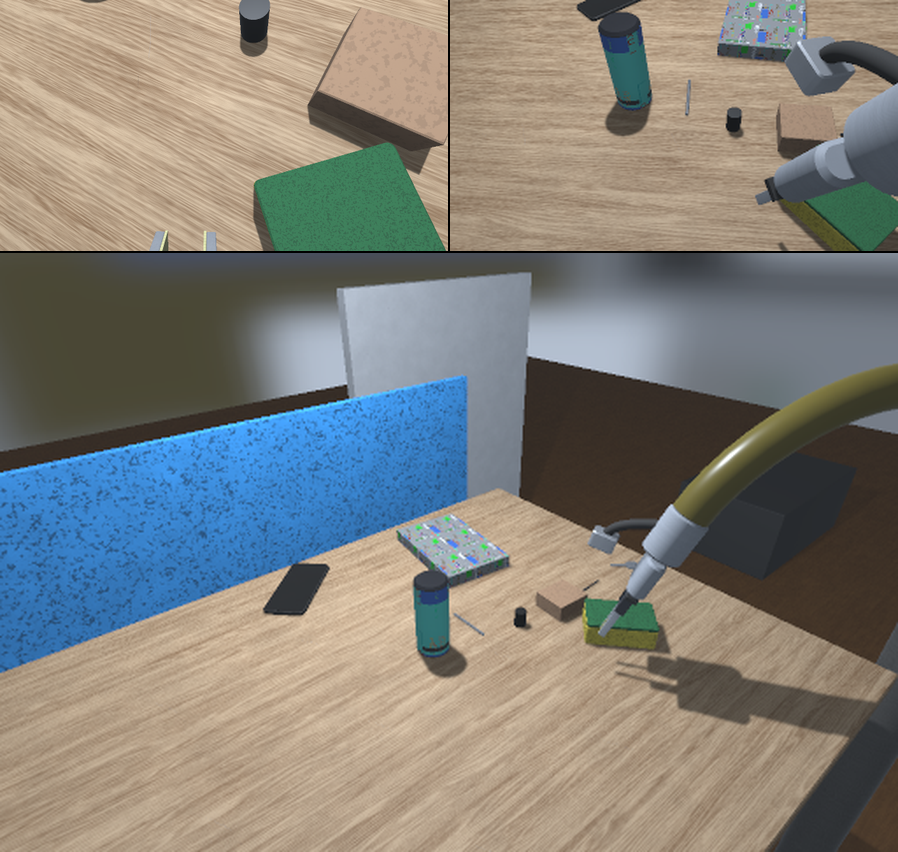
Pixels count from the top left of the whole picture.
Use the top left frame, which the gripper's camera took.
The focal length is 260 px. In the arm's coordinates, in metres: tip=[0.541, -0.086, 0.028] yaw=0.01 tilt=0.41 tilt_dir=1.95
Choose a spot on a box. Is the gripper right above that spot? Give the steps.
Box: pixel (388, 81)
Spot straight below the gripper: (207, 222)
Gap right in the image ≈ 0.106 m
Gap up in the image ≈ 0.079 m
Image right, in the arm's axes = (cos(yaw), sin(yaw)) = (cos(0.01), sin(0.01)) = (1.000, 0.010)
Image up, in the arm's axes = (-sin(yaw), cos(yaw)) = (-0.010, 1.000)
Move = gap right * image right + gap up * image up = 0.106 * (1.000, 0.010) + 0.079 * (-0.010, 1.000) = (0.105, 0.080) m
Target = tip + move = (0.541, -0.086) + (0.105, 0.080) = (0.646, -0.006) m
Distance to move = sqrt(0.105^2 + 0.080^2) = 0.132 m
Lined up (within 0.02 m)? 0.132 >= 0.02, so no
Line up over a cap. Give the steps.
Cap: pixel (254, 17)
Spot straight below the gripper: (207, 222)
Gap right in the image ≈ 0.035 m
Gap up in the image ≈ 0.129 m
Image right, in the arm's axes = (cos(yaw), sin(yaw)) = (cos(0.01), sin(0.01)) = (1.000, 0.010)
Image up, in the arm's axes = (-sin(yaw), cos(yaw)) = (-0.010, 1.000)
Move = gap right * image right + gap up * image up = 0.035 * (1.000, 0.010) + 0.129 * (-0.010, 1.000) = (0.034, 0.129) m
Target = tip + move = (0.541, -0.086) + (0.034, 0.129) = (0.575, 0.043) m
Distance to move = sqrt(0.034^2 + 0.129^2) = 0.133 m
Lined up already (within 0.02 m)? 0.133 >= 0.02, so no
